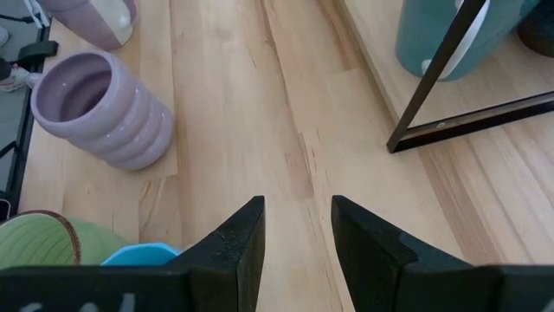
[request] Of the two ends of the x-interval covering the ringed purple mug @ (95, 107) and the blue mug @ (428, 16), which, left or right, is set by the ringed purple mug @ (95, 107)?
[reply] left
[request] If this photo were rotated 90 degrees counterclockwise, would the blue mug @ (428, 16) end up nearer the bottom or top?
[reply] top
